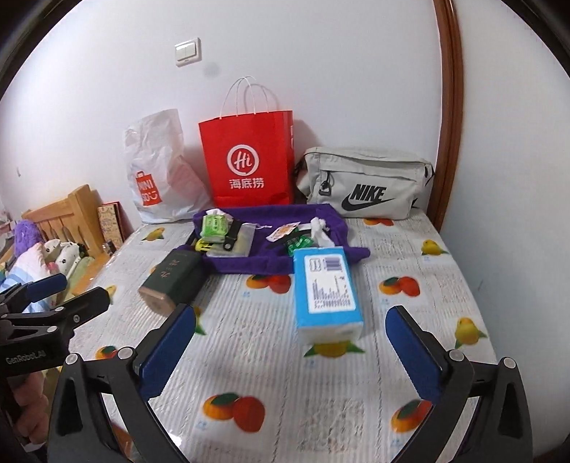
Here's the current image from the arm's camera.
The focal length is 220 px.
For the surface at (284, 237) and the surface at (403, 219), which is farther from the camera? the surface at (403, 219)
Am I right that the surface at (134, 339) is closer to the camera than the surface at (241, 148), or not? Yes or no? yes
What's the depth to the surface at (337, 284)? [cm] 31.9 centimeters
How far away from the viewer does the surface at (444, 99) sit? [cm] 47.4 centimeters
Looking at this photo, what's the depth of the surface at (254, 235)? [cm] 53.4 centimeters
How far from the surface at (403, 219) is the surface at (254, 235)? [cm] 41.3 centimeters
